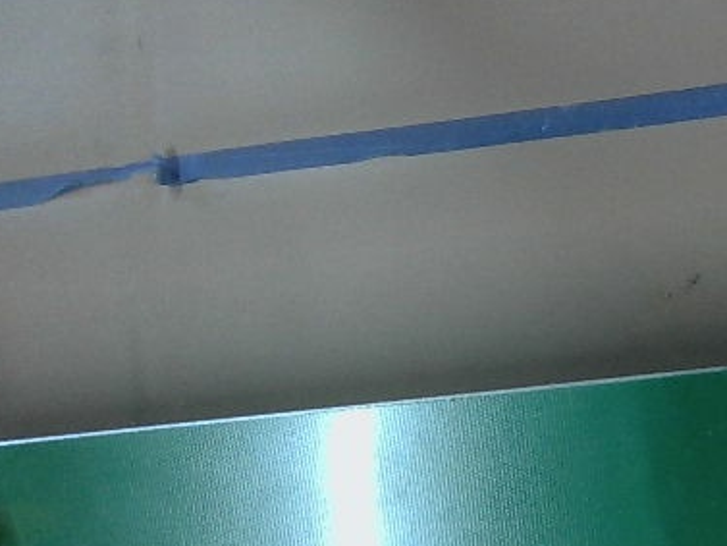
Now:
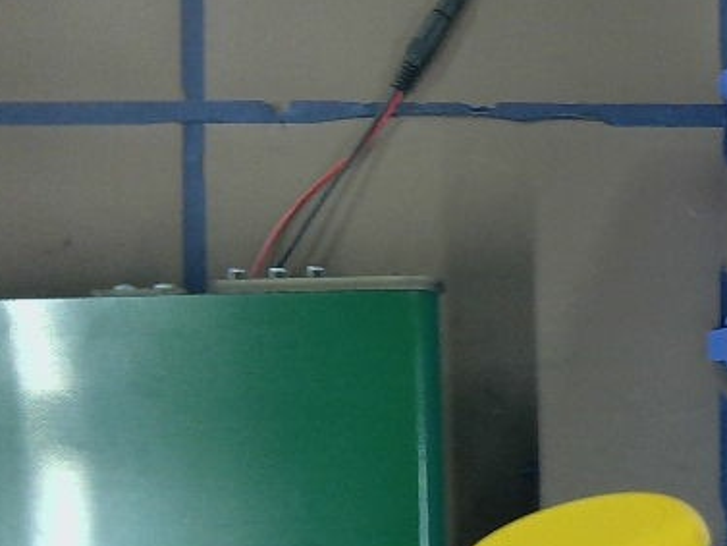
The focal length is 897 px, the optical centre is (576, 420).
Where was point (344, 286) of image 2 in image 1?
out of view
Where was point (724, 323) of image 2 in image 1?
out of view
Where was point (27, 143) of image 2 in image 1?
[635, 152]
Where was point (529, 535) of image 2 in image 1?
out of view
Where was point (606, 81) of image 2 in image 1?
out of view
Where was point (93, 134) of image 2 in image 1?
[722, 128]
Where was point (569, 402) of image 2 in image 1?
out of view
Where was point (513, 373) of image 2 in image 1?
out of view
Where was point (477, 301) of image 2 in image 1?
out of view
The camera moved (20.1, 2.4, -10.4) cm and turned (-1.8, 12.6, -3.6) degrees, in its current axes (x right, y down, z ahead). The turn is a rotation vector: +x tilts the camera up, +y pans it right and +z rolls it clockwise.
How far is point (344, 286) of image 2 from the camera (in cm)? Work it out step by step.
Match in image 1: out of view, so can't triangulate
Depth ≈ 33.1 cm
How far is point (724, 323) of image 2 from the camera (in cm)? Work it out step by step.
Match in image 1: out of view, so can't triangulate
Depth ≈ 40.9 cm
